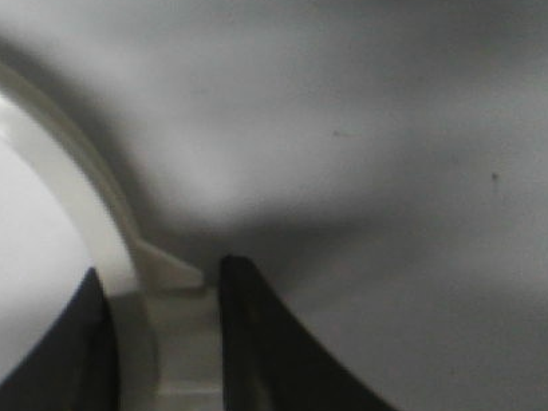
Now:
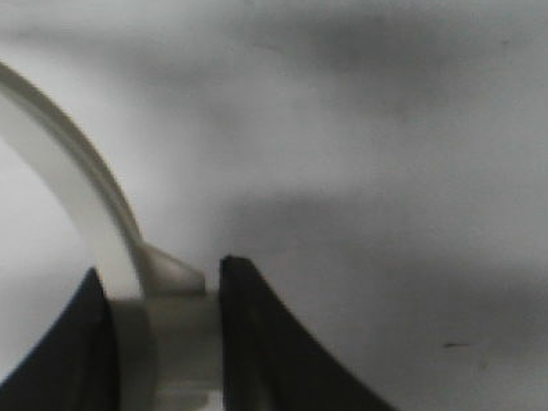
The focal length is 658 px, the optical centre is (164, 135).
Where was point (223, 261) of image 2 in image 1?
on the gripper
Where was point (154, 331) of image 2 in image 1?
moved
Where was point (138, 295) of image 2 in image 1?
moved
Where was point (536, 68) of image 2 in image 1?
[108, 95]
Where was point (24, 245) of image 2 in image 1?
out of view
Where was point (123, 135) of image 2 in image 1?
out of view
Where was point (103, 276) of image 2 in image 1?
moved
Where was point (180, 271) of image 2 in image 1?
moved
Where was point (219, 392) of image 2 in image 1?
on the gripper
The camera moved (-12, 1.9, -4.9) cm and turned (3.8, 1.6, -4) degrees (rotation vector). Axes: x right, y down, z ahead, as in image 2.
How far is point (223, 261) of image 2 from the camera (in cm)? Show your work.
Same point in image 1: it moves with the camera, so can't triangulate
Estimated depth ≈ 11.8 cm
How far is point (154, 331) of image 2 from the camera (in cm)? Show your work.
Same point in image 1: it moved, so can't triangulate
Estimated depth ≈ 10.3 cm
